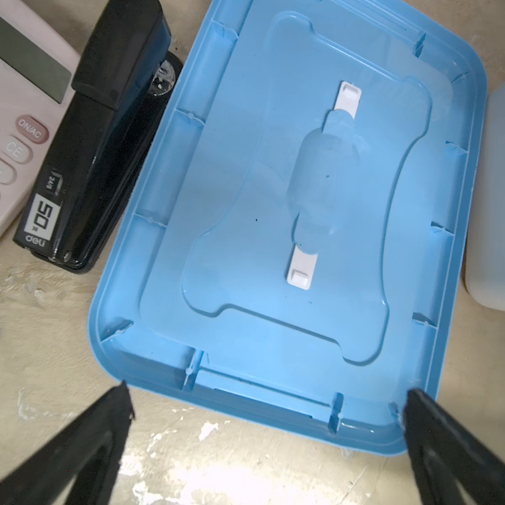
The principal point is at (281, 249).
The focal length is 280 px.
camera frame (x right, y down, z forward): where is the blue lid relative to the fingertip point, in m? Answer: (-0.011, -0.061, 0.111)
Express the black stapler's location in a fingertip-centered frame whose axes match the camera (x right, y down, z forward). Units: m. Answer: (-0.088, -0.100, 0.056)
